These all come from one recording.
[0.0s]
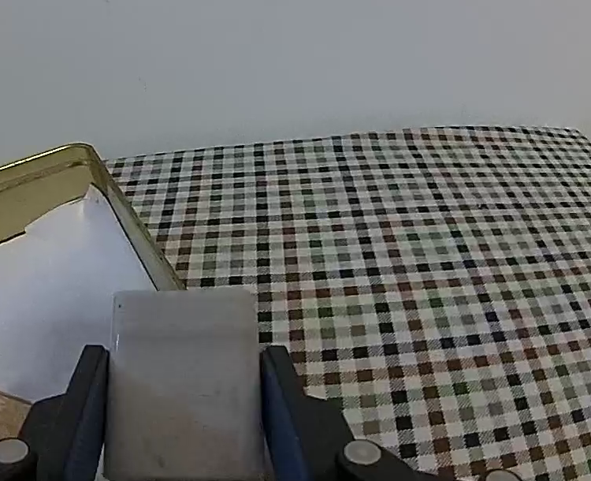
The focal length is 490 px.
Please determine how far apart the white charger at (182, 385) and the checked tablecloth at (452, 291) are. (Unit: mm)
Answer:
165 mm
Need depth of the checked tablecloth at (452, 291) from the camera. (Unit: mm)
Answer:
231 mm
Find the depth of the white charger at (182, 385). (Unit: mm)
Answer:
103 mm
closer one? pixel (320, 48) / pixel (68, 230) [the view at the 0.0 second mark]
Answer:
Pixel (68, 230)
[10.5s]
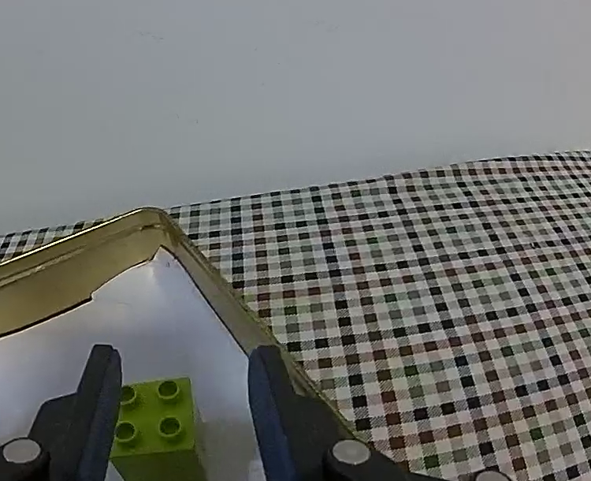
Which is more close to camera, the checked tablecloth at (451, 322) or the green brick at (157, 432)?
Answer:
The green brick
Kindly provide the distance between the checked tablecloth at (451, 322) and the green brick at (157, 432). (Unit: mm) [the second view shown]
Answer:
162 mm
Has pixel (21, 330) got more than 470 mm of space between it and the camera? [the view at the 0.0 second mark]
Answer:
No
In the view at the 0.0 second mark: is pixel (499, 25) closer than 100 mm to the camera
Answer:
No
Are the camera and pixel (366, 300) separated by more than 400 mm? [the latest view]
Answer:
No
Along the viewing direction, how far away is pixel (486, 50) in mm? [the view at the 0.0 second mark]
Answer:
327 mm
